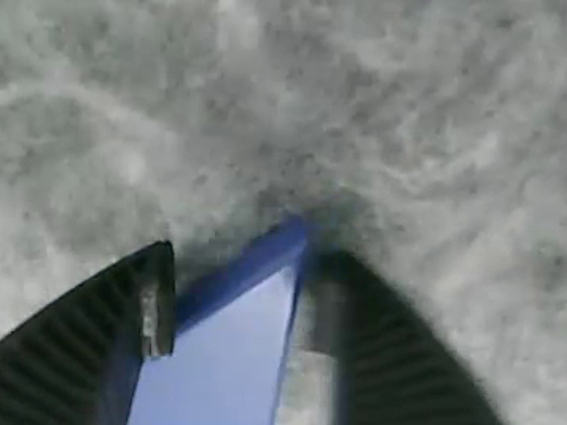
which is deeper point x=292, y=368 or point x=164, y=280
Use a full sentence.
Of the two, point x=292, y=368 and point x=164, y=280, the farther is point x=292, y=368.
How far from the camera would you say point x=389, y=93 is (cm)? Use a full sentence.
The camera sees point x=389, y=93 at a depth of 10.5 cm.
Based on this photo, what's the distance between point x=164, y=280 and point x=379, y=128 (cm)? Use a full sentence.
Measured in 3D, the distance from point x=164, y=280 to point x=379, y=128 is 4.0 cm.
